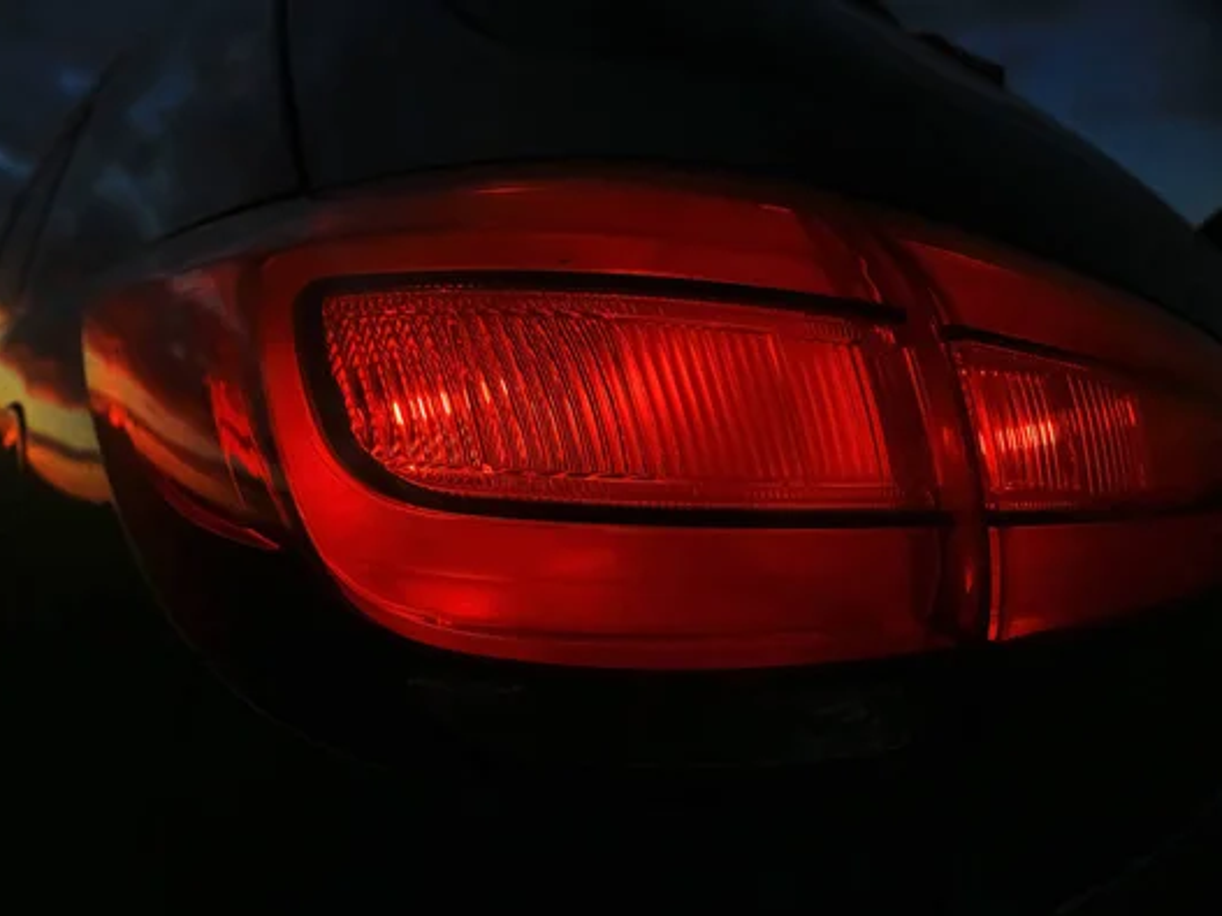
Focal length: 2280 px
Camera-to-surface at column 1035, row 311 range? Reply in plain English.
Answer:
The depth is 84.4cm.
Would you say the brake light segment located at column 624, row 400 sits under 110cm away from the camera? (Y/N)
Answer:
Y
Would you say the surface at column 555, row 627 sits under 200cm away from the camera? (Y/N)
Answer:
Y
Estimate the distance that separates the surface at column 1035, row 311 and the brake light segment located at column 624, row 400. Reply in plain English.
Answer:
16.8cm or so.
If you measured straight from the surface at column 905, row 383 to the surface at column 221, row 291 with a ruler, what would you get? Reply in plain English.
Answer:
Best guess: 24.4cm.
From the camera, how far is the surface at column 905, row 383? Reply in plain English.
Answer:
About 81.0cm from the camera.
